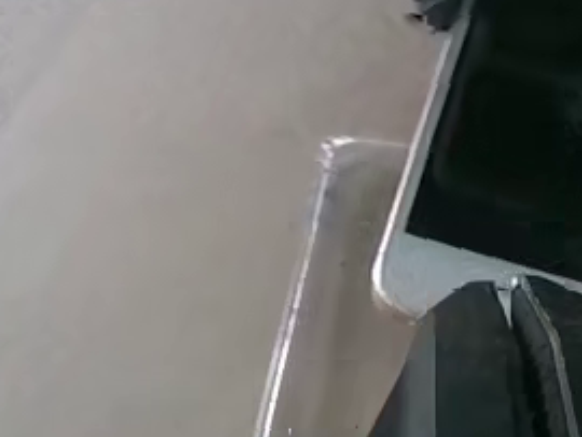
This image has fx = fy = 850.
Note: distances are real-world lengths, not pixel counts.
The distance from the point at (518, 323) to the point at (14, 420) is 13.1 cm.
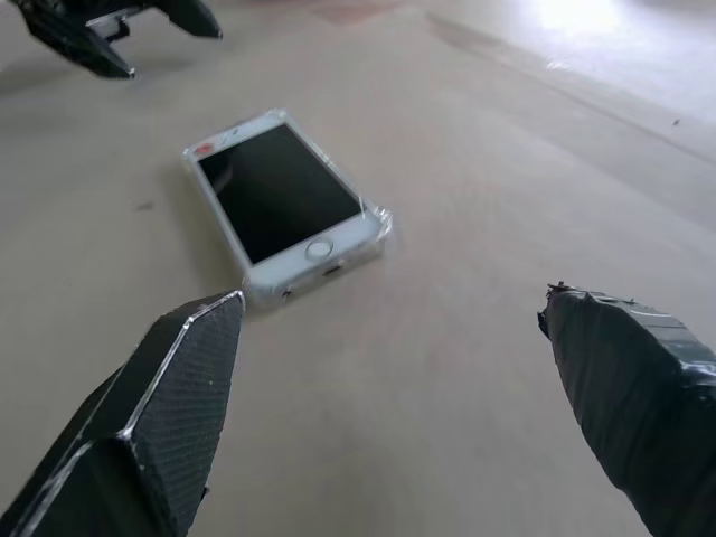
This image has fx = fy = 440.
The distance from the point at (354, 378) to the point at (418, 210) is 8.4 cm.
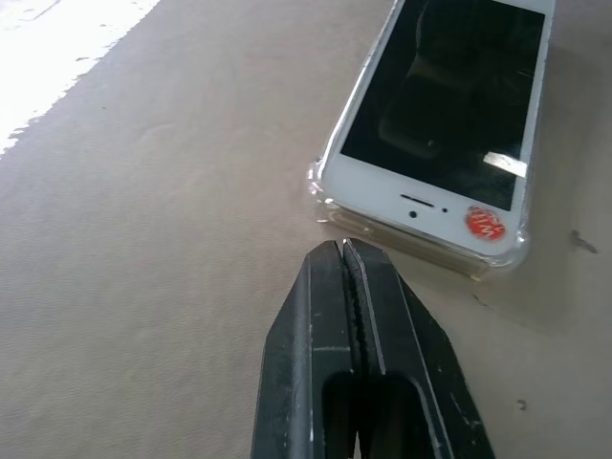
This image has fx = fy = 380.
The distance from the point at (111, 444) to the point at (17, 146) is 9.7 cm.
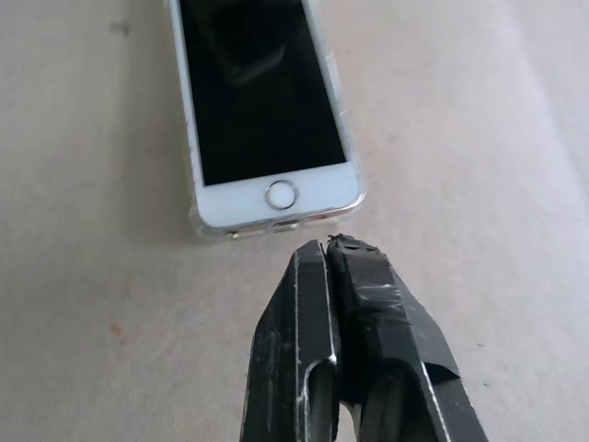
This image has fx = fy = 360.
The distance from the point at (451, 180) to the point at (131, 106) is 13.0 cm.
